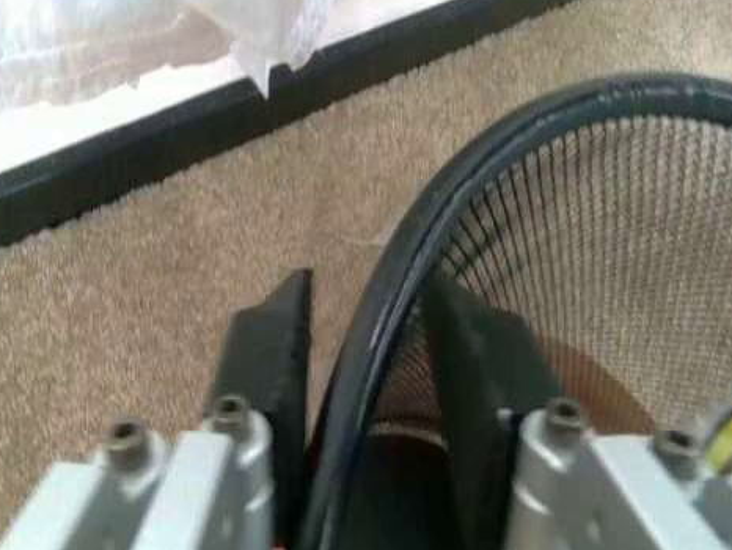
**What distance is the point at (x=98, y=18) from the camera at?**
Maybe 13.7 centimeters.

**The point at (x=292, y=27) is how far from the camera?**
Close to 16.2 centimeters.

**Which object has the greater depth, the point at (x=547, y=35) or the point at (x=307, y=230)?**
The point at (x=547, y=35) is further.

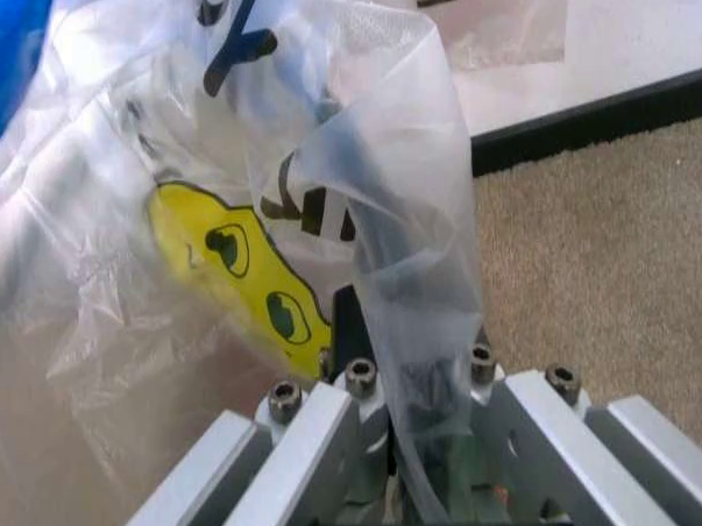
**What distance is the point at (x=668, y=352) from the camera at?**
Maybe 35.0 centimeters.

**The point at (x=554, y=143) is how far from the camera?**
Close to 47.1 centimeters.

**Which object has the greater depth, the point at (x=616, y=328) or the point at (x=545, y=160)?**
The point at (x=545, y=160) is further.

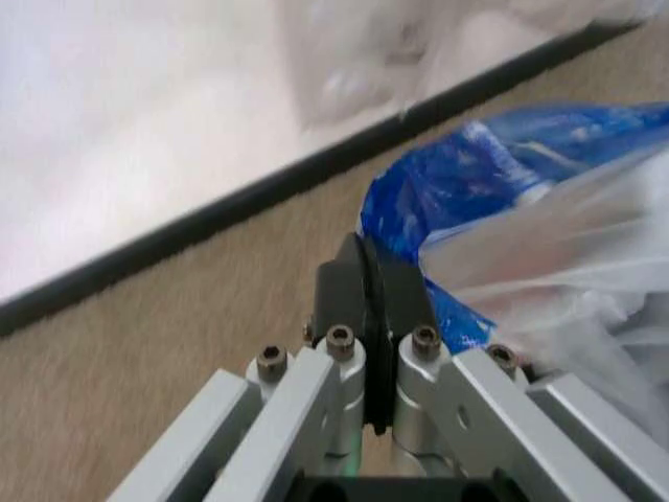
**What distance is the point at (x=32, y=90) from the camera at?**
Maybe 25.7 centimeters.

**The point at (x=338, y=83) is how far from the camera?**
Close to 26.7 centimeters.

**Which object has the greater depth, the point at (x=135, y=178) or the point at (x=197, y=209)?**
The point at (x=197, y=209) is further.

